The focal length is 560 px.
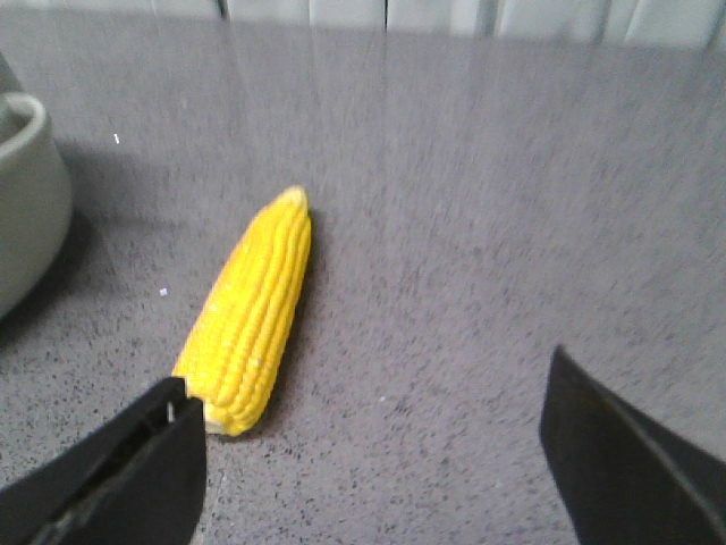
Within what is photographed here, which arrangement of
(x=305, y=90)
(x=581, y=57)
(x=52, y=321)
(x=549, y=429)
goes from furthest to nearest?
(x=581, y=57)
(x=305, y=90)
(x=52, y=321)
(x=549, y=429)

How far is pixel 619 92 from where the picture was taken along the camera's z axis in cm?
53.5

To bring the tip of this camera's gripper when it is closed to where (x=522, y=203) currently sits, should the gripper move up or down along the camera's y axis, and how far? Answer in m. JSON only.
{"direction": "up", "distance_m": 0.074}

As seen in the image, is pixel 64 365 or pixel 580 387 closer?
pixel 580 387

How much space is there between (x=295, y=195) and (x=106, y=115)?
24.6 cm

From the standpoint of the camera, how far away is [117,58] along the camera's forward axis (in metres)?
0.593

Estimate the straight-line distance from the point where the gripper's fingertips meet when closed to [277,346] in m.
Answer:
0.191

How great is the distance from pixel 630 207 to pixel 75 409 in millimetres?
394

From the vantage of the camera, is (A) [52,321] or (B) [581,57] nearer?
(A) [52,321]

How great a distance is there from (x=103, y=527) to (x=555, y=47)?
0.638 metres

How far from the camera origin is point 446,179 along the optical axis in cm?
44.6

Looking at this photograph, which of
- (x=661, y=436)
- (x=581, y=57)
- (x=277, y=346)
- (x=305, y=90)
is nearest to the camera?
(x=661, y=436)

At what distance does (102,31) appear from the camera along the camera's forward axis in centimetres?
64.0

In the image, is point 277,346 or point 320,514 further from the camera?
point 277,346

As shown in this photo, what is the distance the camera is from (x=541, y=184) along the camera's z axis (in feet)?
1.445

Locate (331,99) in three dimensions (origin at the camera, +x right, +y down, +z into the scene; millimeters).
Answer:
(-27, -153, 534)

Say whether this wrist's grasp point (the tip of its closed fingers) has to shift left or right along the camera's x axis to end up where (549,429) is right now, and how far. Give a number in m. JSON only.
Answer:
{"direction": "right", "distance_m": 0.035}

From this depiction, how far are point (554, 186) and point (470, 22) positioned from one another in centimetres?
27.8

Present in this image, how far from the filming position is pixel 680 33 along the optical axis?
59.7cm

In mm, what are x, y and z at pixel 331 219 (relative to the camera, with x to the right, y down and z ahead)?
(-21, -30, 415)

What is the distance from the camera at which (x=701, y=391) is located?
315mm

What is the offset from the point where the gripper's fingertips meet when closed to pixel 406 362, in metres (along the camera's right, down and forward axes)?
(0.025, 0.029, 0.213)

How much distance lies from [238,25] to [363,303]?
0.439m

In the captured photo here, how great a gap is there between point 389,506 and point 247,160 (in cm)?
30.0

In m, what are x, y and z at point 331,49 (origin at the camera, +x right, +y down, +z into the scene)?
(-0.030, -0.226, 0.605)

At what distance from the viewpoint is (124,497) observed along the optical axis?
0.083m

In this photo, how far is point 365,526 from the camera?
0.879 feet
